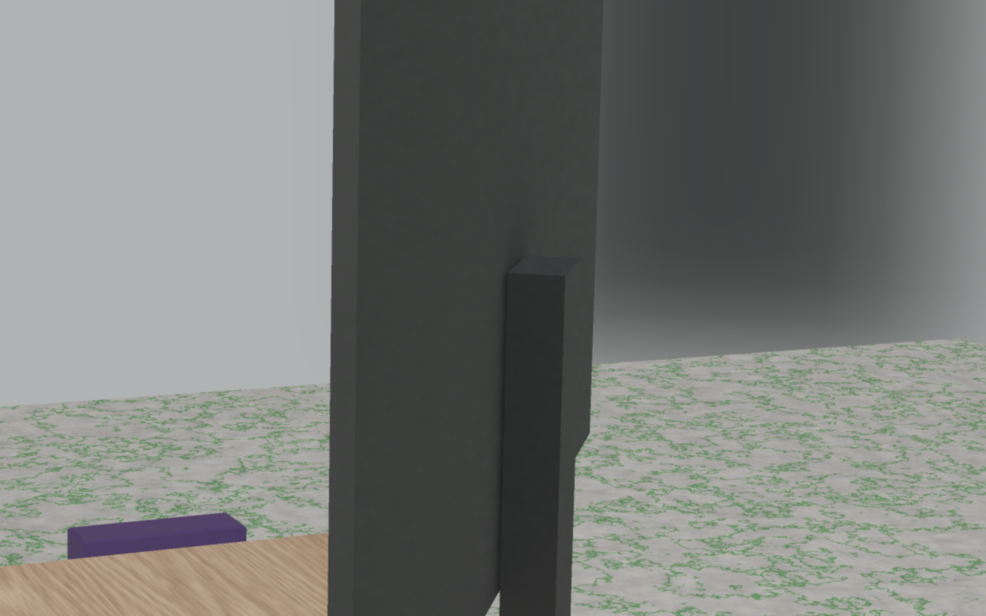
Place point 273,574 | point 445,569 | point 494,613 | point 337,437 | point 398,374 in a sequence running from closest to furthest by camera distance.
1. point 337,437
2. point 398,374
3. point 445,569
4. point 273,574
5. point 494,613

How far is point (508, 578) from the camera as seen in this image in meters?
0.962

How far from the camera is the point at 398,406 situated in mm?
731

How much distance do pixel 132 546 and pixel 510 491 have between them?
2159 mm

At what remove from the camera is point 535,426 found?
94.9cm

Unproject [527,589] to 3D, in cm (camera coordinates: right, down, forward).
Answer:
(1.5, 12.4, 96.2)

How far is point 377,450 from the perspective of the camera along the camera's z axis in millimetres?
702

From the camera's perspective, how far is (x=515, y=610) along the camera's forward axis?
964 mm

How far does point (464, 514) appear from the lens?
0.871 meters

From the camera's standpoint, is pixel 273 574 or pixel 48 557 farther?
pixel 48 557

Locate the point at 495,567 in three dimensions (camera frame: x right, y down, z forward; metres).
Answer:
(0.001, 0.114, 0.959)

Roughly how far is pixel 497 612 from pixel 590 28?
9.395 ft

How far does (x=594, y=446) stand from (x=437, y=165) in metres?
4.553

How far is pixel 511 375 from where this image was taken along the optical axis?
948 millimetres

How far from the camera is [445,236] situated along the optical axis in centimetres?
80.0

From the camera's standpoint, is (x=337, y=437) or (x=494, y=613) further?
(x=494, y=613)

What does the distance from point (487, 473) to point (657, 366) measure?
5.436 m

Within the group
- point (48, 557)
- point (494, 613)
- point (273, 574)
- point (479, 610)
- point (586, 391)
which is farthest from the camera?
point (48, 557)

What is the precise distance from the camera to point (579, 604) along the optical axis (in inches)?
158.68

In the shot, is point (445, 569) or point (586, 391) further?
point (586, 391)

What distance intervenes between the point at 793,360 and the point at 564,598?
5.547m

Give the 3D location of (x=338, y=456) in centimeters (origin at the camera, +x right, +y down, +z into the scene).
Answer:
(-4.7, 4.5, 67.0)
